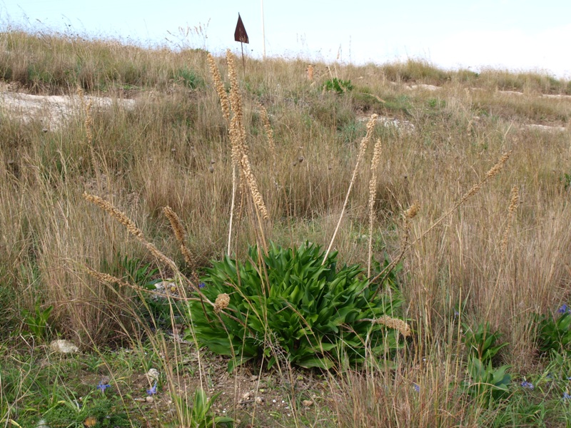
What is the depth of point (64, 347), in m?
2.637
